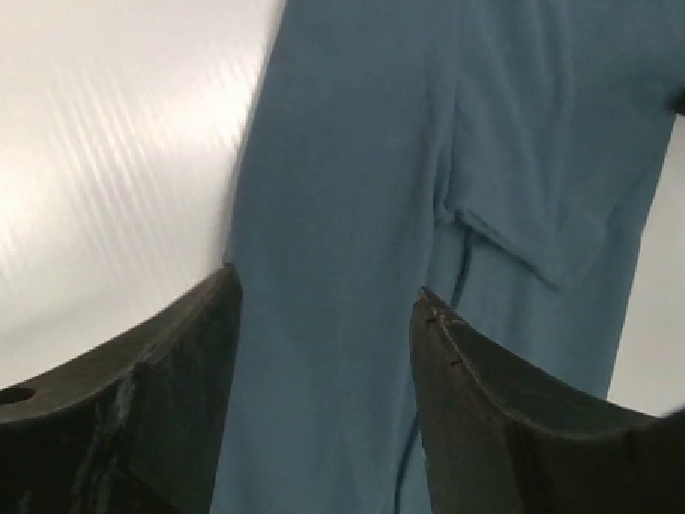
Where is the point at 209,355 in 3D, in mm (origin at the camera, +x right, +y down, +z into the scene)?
(-29, 21, 127)

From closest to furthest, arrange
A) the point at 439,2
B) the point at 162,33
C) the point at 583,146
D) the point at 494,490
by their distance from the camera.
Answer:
the point at 494,490
the point at 162,33
the point at 439,2
the point at 583,146

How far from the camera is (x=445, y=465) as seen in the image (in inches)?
3.70

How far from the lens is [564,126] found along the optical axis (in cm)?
30.3

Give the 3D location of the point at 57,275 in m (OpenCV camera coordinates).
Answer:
(-0.111, 0.007, 0.228)

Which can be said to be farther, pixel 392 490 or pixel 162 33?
pixel 392 490

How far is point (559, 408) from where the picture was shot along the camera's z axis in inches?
2.95

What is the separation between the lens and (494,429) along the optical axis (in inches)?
2.64

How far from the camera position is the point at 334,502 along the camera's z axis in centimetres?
27.7

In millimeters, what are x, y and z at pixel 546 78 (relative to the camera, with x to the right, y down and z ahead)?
(105, -91, 297)

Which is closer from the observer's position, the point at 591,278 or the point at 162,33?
the point at 162,33

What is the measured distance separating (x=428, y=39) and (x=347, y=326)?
0.136m

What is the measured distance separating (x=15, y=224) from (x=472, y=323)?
0.205 m

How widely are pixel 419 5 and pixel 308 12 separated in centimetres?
5.4

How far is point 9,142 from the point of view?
217mm

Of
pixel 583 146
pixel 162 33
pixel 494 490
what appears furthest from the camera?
pixel 583 146

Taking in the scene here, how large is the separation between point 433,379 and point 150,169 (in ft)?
0.568

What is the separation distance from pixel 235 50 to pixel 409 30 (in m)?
0.079

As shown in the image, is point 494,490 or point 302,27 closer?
point 494,490

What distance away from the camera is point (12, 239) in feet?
0.726

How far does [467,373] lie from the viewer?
3.56 inches

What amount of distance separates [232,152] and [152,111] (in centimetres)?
3.6

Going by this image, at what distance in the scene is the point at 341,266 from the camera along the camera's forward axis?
26.1 centimetres
